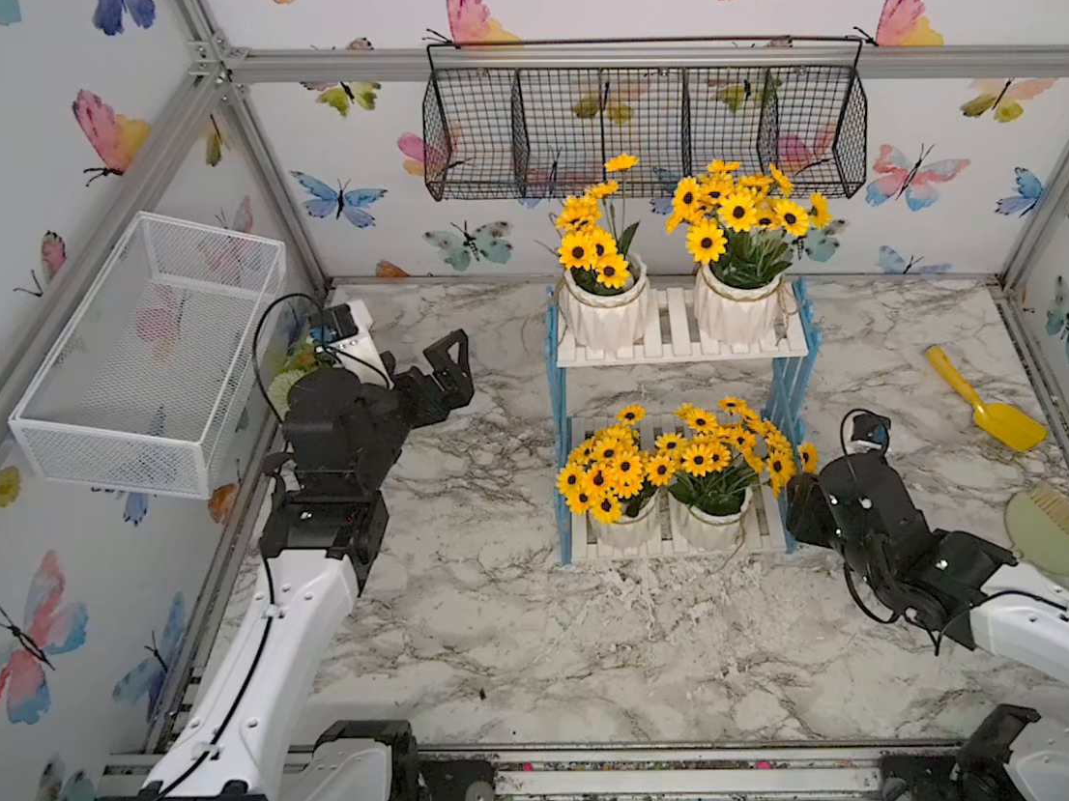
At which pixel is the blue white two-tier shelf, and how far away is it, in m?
(674, 441), 0.826 m
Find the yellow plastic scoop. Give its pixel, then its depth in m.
(1000, 417), 1.058 m
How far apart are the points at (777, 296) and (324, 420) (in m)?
0.444
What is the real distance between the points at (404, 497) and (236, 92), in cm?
58.4
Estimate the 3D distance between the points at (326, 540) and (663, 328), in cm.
40.1
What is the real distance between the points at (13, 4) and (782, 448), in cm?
88.5
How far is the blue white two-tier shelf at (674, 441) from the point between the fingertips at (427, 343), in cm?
29.3
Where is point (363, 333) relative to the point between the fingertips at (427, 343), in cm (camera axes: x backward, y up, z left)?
10.6, 0.8, 3.0
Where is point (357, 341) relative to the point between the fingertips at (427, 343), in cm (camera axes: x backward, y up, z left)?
10.6, 0.1, 3.7
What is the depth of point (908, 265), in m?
1.259
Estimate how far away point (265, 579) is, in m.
0.531
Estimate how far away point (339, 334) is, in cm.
66.0
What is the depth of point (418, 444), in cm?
103.5
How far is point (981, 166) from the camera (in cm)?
110.8
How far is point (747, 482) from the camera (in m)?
0.869
